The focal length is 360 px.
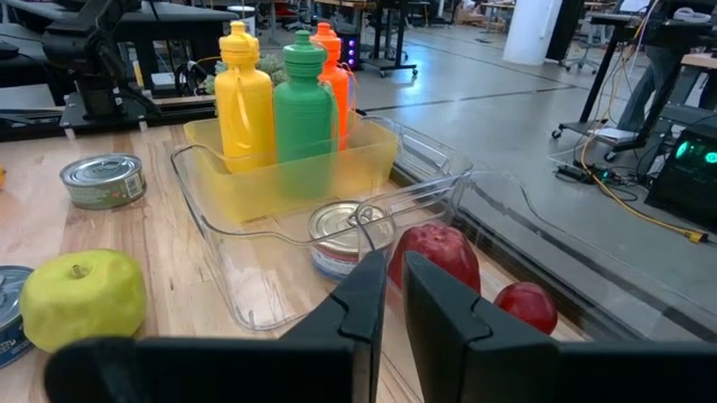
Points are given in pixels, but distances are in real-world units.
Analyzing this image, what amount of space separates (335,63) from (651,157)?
3.00 meters

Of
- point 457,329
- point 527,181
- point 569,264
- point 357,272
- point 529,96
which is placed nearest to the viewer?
point 457,329

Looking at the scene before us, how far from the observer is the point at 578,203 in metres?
2.28

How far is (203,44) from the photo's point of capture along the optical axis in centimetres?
110.4

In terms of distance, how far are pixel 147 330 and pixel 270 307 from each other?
3.88 inches

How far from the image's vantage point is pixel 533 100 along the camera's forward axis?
427.3cm

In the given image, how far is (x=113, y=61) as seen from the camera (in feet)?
1.94

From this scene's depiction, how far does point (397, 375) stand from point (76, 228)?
1.241 ft

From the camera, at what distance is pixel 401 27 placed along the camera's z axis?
4.78m

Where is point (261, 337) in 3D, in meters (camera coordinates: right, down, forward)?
(-0.079, 0.109, 0.295)

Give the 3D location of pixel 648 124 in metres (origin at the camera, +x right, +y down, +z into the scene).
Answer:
(2.153, -0.587, 2.683)

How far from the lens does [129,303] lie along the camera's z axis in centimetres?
26.2

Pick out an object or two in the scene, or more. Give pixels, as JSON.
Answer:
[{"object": "clear bin", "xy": [269, 278]}]

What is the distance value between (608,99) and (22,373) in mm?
4172

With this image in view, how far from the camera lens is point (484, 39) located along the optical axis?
6.97 meters

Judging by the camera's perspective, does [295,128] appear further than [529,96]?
No

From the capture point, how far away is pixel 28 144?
1.872 feet

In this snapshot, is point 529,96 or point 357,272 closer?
point 357,272
